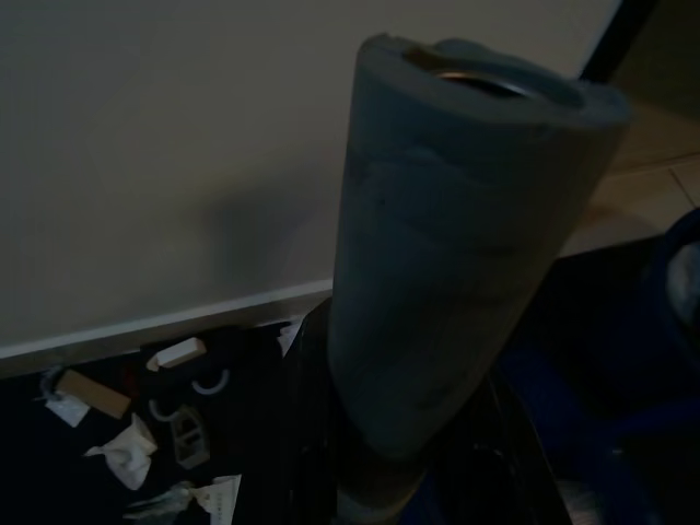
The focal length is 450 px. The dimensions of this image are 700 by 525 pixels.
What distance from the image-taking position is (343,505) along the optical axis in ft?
0.276

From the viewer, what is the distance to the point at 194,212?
0.452 m

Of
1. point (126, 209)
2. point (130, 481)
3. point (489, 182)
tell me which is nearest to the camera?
point (489, 182)

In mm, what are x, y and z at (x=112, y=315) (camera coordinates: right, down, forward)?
(-322, 72, 589)

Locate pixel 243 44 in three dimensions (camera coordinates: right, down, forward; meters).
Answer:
(-0.078, -0.153, 0.312)

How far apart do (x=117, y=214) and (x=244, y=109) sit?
0.173 meters

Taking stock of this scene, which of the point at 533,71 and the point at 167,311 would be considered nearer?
the point at 533,71

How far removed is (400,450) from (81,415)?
0.746 meters

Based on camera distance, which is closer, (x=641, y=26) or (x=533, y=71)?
(x=533, y=71)

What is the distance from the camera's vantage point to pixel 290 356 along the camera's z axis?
0.236ft

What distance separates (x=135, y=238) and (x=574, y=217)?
0.483m

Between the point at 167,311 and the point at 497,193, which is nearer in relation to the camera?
the point at 497,193

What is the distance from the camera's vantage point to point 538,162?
0.049 metres

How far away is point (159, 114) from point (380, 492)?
13.63 inches

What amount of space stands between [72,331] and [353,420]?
66.2cm

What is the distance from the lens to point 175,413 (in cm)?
65.6

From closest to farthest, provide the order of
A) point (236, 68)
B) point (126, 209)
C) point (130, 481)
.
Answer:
1. point (236, 68)
2. point (126, 209)
3. point (130, 481)

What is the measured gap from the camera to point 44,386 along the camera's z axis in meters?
0.669

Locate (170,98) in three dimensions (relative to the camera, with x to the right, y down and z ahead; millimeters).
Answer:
(-140, -124, 337)

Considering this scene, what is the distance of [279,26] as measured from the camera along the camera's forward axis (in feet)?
1.008

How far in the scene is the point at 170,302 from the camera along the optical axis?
595 mm

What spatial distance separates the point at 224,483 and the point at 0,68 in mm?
551

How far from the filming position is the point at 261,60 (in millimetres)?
327
